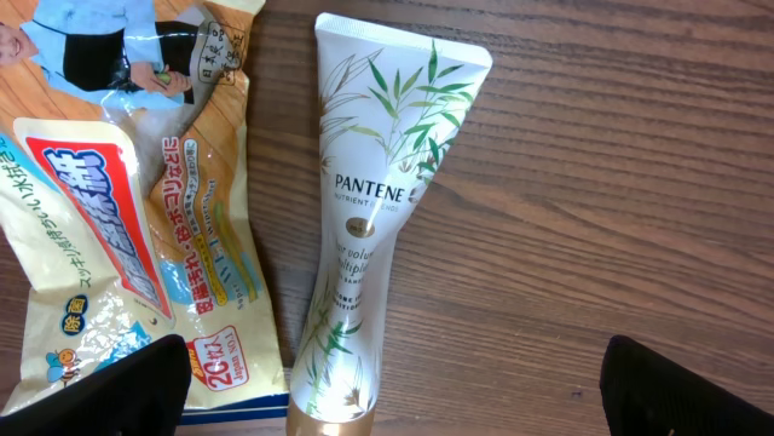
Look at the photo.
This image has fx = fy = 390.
To slide the tube toward the packet near (125, 82), which way do I push it, left or right, from the camera's view?

left

Would tapping the packet near (125, 82) from the right move it closer to the middle of the image?

no

